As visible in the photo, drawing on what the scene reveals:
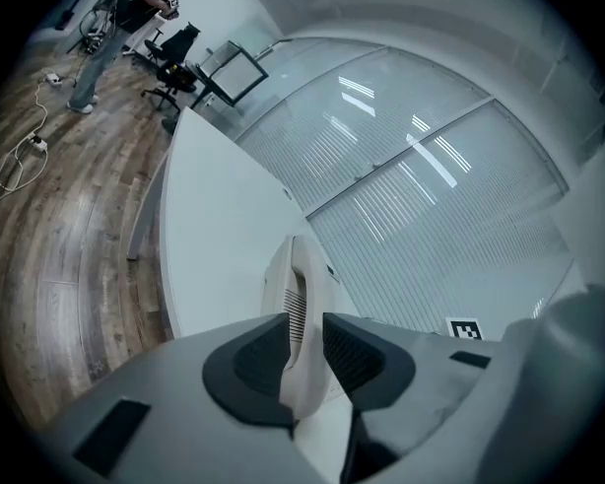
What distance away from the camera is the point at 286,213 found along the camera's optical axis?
1.646 feet

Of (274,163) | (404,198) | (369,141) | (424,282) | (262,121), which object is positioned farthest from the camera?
(262,121)

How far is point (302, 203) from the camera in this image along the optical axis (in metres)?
0.772

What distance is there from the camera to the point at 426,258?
50.7 cm

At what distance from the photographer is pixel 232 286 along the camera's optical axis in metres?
0.168

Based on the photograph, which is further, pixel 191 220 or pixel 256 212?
pixel 256 212

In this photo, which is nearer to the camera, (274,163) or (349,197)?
(349,197)

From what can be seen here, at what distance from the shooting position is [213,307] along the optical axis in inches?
5.23

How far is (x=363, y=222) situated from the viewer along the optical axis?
64.5 cm

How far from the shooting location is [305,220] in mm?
708

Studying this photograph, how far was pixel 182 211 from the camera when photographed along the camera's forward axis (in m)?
0.157

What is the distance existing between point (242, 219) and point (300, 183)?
2.002ft

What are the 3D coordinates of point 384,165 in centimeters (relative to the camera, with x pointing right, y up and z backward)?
(39.5, 37.3, -61.5)

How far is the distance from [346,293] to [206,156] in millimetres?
647

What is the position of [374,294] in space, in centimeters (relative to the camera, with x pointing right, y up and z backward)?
(30.7, -22.4, -57.7)

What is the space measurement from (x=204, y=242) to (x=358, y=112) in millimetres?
1057

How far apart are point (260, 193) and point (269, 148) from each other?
0.778 m

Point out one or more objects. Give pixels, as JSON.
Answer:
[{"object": "telephone", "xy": [300, 276]}]
